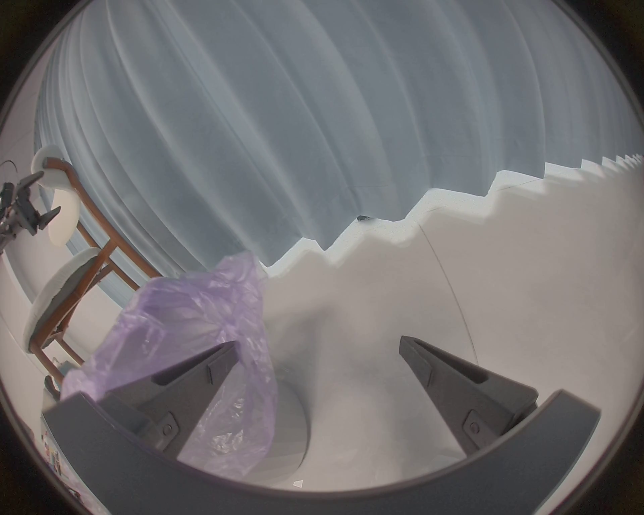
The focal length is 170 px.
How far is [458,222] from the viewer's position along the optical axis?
318 mm

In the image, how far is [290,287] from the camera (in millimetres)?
429

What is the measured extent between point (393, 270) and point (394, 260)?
0.026 meters

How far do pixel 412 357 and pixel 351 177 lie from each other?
382 millimetres

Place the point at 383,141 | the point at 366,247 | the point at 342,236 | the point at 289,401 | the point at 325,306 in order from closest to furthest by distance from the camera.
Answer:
1. the point at 289,401
2. the point at 383,141
3. the point at 325,306
4. the point at 366,247
5. the point at 342,236

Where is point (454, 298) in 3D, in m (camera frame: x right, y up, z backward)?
(0.205, -0.061, -0.223)

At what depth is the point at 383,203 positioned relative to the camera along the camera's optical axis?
35.9 cm

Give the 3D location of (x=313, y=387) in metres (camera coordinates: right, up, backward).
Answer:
(-0.012, -0.197, -0.229)

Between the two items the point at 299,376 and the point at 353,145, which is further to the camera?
the point at 353,145

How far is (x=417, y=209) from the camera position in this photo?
0.419 metres

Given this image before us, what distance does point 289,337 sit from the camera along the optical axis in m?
0.322

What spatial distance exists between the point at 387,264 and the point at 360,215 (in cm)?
17.3

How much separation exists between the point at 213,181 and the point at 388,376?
525 mm

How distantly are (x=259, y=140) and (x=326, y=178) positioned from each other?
0.166 m

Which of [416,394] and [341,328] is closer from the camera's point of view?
[416,394]

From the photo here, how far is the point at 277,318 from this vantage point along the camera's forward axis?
0.373 metres

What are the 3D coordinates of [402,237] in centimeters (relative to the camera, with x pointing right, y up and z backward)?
(18.6, 4.7, -37.5)

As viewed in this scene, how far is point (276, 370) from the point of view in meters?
0.276

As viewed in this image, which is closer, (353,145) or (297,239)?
(353,145)

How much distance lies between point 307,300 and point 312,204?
210 mm

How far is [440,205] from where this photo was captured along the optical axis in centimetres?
38.4

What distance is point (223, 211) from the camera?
0.407 metres

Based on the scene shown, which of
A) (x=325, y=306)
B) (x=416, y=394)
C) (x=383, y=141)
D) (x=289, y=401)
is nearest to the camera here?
(x=416, y=394)
